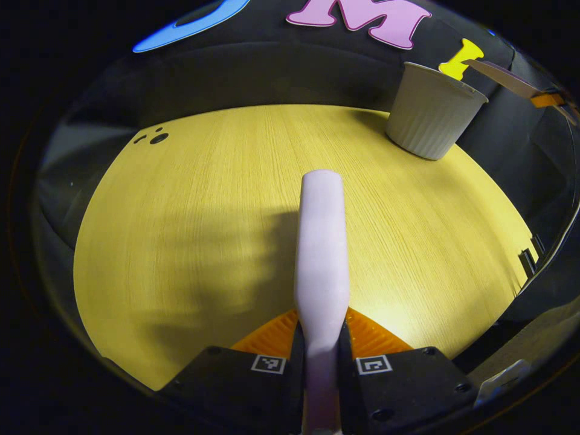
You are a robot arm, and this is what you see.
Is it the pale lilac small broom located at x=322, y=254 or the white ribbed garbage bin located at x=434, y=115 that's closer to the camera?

the pale lilac small broom

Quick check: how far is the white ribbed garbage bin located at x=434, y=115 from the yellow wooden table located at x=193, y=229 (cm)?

48.7cm

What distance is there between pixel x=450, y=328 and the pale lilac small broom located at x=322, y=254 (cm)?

23.0cm

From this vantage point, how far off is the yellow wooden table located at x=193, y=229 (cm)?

22.7cm

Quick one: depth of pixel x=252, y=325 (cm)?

16.3cm

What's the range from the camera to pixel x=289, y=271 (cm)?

20.1cm

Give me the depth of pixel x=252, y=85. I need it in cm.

37.5cm

